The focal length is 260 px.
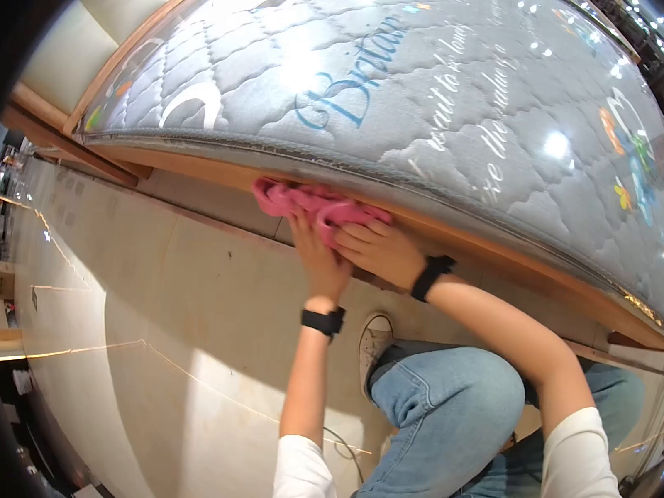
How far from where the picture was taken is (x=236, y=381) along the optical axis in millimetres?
673

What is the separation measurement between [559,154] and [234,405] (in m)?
1.004

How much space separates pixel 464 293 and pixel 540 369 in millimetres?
134

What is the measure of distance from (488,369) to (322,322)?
0.230 meters

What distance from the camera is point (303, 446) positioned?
0.259m

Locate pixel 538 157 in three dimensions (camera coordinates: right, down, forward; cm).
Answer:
(25.6, -12.4, 23.0)

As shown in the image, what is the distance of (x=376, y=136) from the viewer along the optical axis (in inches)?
9.89

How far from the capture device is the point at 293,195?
0.309m

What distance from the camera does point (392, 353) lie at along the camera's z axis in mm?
497

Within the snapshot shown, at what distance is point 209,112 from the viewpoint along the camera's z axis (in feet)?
0.964

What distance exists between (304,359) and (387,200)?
9.60 inches

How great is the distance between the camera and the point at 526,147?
23.3 cm

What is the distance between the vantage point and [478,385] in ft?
0.636

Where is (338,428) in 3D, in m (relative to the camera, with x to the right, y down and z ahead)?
(0.003, 0.514, 0.604)

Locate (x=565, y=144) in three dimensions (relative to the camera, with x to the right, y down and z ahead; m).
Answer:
(0.329, -0.164, 0.230)

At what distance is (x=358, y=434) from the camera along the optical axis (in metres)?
0.598
